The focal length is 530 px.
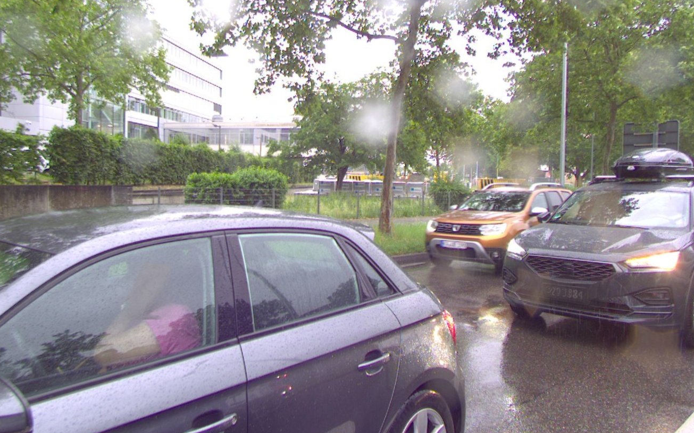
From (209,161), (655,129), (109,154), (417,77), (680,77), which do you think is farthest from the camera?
(655,129)

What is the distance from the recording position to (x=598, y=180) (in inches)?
302

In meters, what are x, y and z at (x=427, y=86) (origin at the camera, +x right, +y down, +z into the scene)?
(2.36, -3.77, 16.07)

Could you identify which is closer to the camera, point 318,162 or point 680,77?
point 680,77

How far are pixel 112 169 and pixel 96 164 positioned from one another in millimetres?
1376

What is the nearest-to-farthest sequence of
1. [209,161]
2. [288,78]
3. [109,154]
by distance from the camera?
1. [288,78]
2. [109,154]
3. [209,161]

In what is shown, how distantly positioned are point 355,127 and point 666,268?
2846 cm

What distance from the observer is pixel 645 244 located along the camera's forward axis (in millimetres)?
5598

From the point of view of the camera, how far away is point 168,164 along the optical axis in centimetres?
2318

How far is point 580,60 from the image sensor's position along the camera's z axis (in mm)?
24047

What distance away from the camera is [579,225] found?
642cm

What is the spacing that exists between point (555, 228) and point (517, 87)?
2109 cm

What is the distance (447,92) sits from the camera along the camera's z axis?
1826 centimetres

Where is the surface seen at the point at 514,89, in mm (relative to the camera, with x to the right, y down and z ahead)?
(7543, -5608, 24868)

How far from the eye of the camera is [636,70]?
22.9 metres

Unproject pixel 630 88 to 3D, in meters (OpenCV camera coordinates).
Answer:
(12.17, -5.36, 24.16)

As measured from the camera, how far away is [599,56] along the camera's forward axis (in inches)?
899

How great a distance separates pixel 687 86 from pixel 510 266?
22.4m

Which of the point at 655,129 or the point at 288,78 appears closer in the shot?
the point at 288,78

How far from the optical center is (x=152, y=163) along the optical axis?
2167 cm

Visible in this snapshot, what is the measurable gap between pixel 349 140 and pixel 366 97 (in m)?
2.84

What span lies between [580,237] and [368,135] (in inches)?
1065

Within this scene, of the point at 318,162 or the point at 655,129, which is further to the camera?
the point at 318,162
